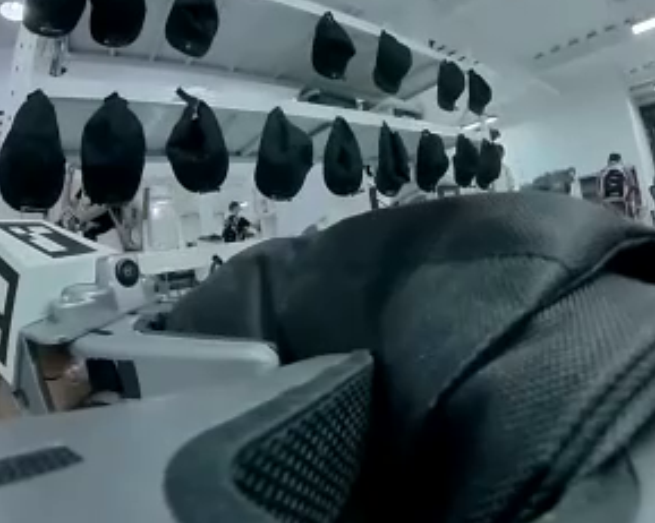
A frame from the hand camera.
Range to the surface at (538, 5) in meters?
Its depth is about 2.21 meters.
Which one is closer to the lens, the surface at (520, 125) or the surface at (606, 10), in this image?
I'd say the surface at (606, 10).
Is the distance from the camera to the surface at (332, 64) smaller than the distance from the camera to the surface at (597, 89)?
Yes
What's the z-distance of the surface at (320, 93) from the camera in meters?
It's roughly 1.35 meters from the lens.
